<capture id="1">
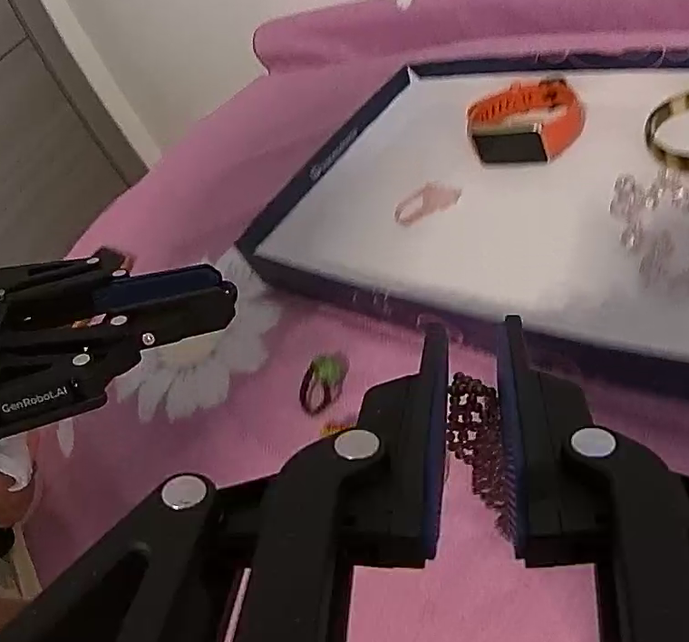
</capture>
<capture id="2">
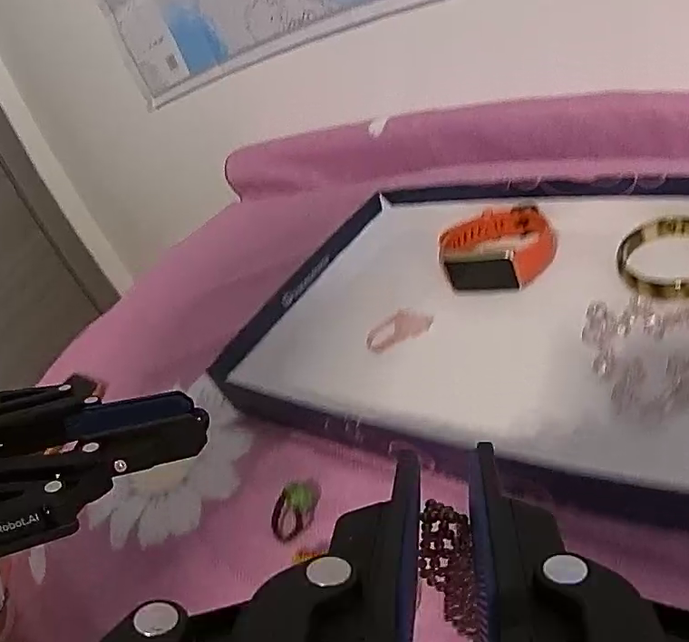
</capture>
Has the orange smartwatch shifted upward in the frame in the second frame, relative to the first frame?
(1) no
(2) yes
1
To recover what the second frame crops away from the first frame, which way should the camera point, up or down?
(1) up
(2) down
2
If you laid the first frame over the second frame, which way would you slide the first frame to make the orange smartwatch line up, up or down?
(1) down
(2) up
1
